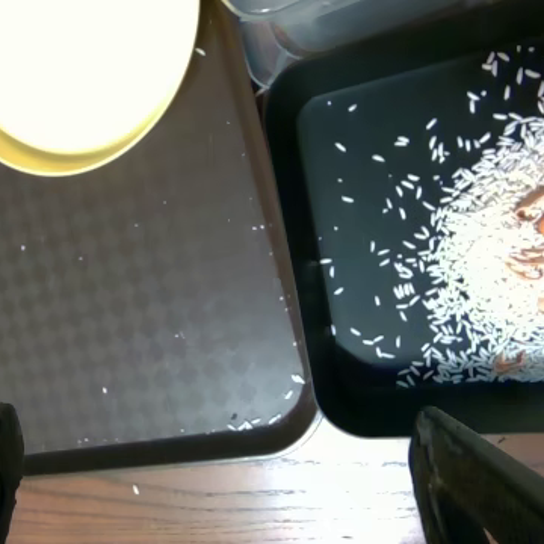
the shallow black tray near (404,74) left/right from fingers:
right 3.8 inches
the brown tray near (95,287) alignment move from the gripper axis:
left 3.0 inches; down 2.9 inches
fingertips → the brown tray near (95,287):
9.6 inches
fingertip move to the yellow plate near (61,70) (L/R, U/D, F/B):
left 3.8 inches; up 2.3 inches; forward 10.2 inches
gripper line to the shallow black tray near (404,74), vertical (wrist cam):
up 2.3 inches
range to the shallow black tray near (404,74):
9.7 inches
